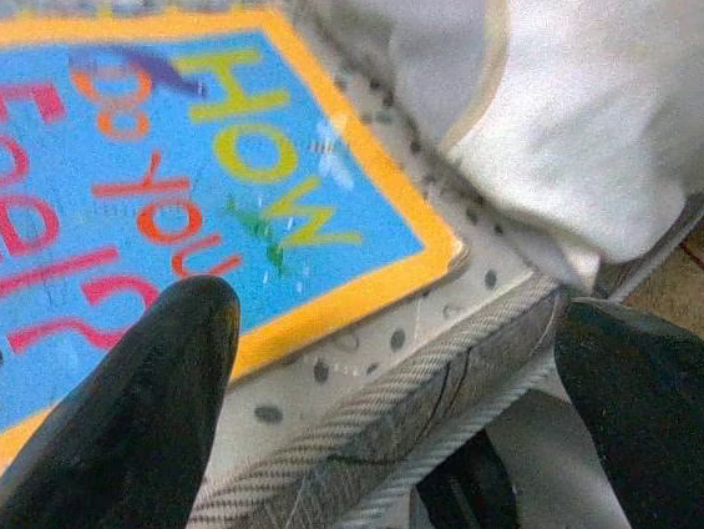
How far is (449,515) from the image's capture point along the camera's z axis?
0.303 m

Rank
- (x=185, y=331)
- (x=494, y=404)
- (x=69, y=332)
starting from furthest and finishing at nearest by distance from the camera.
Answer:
(x=494, y=404), (x=69, y=332), (x=185, y=331)

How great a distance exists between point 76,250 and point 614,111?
174 millimetres

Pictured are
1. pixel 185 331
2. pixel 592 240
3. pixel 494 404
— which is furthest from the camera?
pixel 494 404

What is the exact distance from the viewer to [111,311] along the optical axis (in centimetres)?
14.9

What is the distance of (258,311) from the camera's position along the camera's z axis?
0.162 metres

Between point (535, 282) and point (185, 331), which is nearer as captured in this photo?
point (185, 331)

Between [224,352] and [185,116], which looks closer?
[224,352]

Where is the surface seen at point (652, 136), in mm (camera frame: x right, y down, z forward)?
(99, -42, 166)

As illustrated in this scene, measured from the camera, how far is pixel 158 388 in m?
0.067

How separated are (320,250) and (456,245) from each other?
5.5 cm

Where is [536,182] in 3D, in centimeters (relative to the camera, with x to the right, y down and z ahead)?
(6.2, -2.8, 17.1)

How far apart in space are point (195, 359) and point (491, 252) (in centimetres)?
15.2

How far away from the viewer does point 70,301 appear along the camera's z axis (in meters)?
0.148

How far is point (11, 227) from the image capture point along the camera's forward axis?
0.155 m

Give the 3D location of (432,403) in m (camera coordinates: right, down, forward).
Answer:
(0.028, 0.049, 0.177)

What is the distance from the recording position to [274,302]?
0.165 metres

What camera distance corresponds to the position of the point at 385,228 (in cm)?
19.5

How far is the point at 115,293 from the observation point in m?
0.153

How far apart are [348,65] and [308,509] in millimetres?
191

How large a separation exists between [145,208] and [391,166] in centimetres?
9.8

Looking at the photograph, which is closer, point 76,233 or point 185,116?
point 76,233

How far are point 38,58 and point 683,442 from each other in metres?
0.230
